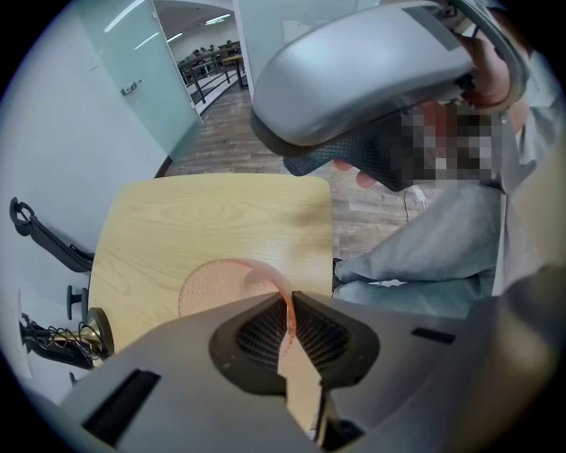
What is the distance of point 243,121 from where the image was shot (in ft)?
5.189

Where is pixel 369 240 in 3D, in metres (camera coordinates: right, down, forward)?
(0.698, 0.113, 0.989)

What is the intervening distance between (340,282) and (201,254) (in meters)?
0.782

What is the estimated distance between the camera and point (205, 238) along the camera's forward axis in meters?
0.194

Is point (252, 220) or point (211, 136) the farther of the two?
point (211, 136)

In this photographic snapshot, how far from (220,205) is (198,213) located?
41 mm

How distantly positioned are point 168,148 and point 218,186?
177.6 centimetres

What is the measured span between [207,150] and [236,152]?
0.405 m

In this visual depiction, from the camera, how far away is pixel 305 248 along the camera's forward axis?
0.601 ft

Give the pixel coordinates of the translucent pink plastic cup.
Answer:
[214,284]

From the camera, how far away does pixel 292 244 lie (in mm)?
186

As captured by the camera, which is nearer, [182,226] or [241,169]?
[182,226]

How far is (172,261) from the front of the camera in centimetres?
18.2

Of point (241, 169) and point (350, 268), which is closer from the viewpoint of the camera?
point (350, 268)

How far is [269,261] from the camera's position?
0.179m

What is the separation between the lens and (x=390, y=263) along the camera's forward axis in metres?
0.345

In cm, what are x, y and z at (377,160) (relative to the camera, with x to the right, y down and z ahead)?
(7.6, -5.4, 9.1)

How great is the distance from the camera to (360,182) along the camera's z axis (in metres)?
0.115
